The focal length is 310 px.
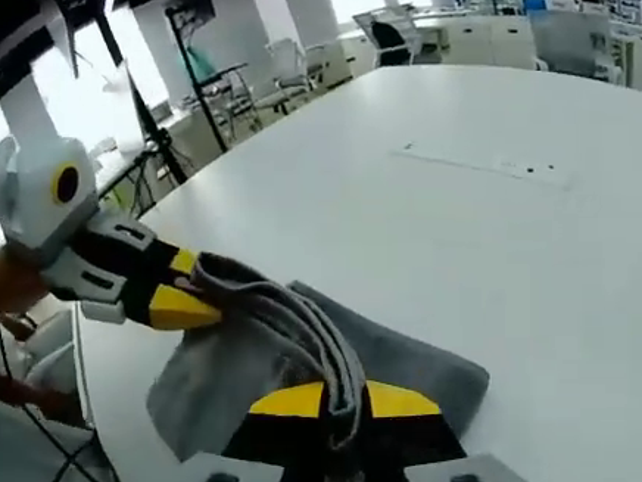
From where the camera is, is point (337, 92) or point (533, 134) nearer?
point (533, 134)

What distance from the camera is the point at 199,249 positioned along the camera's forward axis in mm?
441

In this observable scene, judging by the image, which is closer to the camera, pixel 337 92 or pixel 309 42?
pixel 337 92

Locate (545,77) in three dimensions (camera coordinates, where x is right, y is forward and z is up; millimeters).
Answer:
(577, 572, 434)

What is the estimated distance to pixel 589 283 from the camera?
193 millimetres

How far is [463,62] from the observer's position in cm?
213.6

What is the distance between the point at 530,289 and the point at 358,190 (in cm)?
25.7

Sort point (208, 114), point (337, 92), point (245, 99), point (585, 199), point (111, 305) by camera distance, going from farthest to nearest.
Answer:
point (245, 99), point (208, 114), point (337, 92), point (585, 199), point (111, 305)

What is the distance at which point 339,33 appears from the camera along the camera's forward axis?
3887mm

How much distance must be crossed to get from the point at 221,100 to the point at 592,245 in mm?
2373

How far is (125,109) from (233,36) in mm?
4368

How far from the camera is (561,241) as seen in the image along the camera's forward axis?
23.8 cm

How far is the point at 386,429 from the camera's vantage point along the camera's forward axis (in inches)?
2.86

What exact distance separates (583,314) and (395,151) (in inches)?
14.31

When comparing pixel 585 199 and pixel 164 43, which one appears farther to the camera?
pixel 164 43

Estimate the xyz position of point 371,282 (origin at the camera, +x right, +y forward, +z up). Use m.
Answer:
(0.047, 0.287, -0.038)

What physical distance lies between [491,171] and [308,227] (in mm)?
247

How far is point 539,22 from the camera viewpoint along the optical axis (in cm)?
129.3

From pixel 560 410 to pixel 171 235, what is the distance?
0.583 meters

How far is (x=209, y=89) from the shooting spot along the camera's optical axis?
7.095 ft

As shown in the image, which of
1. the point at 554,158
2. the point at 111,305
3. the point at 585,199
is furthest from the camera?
the point at 554,158

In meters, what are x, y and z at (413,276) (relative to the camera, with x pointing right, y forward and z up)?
(0.084, 0.275, -0.032)

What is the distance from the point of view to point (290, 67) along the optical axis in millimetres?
2873
